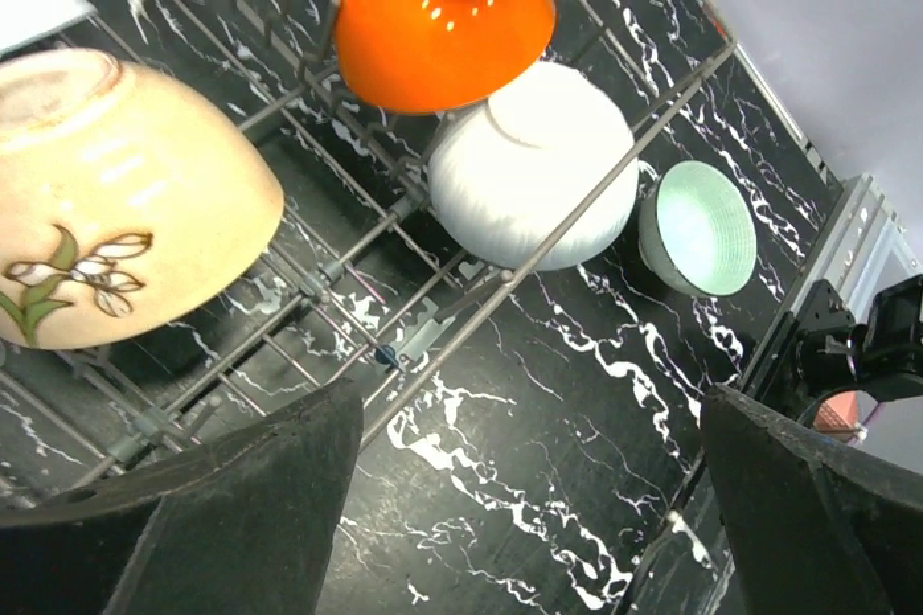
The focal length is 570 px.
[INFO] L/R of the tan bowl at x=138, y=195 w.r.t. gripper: Left
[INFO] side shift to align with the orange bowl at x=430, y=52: Left 4.7 cm
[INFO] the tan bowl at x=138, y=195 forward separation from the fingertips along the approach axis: 6.7 cm
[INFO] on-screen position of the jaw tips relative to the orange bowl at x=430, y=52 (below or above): Below
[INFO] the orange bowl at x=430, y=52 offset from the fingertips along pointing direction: 17.8 cm
